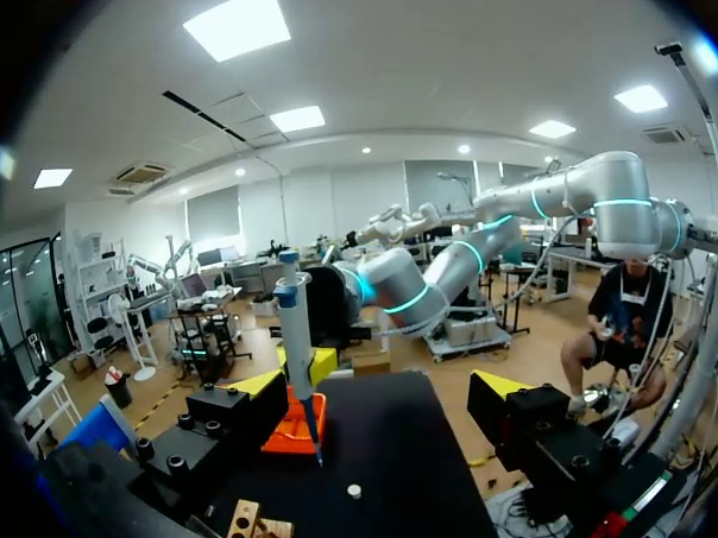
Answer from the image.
Q: Determine the distance from the spot at pixel (249,97) to the spot at pixel (363,88). I need it in m.
A: 1.15 m.
Q: distance camera the spot at pixel (503,348)
I need it in m.
A: 1.99 m.
Q: Quick one: depth of the spot at pixel (293,404) in m?
A: 0.54 m.
Q: Looking at this photo, would you say the spot at pixel (249,97) is nearer to the camera than the spot at pixel (172,213)? Reply YES or NO.
A: YES.
Q: From where this photo was taken, how far away is the spot at pixel (213,334) in m?
A: 2.39 m.
